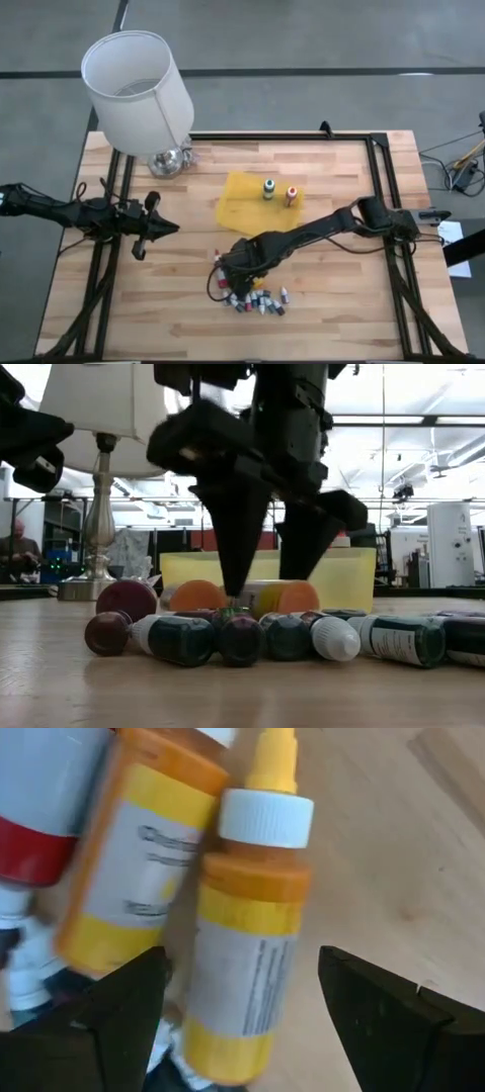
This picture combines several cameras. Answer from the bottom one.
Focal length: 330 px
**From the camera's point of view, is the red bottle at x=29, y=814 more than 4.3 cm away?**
Yep

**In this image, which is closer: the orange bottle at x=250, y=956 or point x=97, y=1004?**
Point x=97, y=1004 is nearer.

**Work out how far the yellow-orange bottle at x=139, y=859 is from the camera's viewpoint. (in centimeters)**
9.2 cm or so.

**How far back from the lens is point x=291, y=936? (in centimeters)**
Its depth is about 10.2 cm.

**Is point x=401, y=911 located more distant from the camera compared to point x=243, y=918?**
Yep

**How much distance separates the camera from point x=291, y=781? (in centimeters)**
It's about 9.6 cm away.

